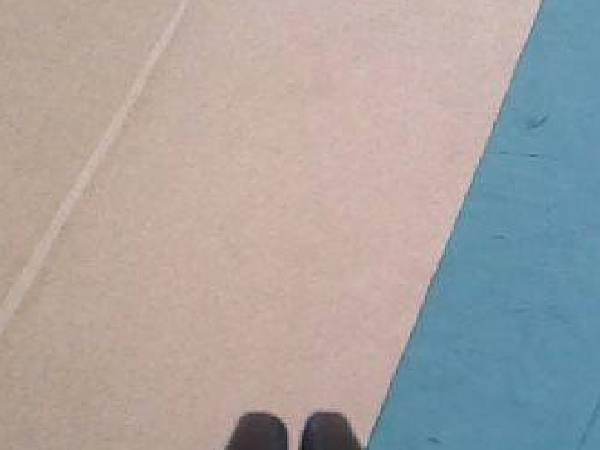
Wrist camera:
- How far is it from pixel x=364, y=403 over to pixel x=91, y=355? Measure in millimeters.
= 71
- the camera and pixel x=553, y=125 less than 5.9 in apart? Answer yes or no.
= No
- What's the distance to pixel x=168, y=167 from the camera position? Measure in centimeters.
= 24.9
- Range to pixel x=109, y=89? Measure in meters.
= 0.259
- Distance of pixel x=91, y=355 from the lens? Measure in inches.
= 8.9
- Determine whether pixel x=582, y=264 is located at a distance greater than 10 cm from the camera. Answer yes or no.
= Yes
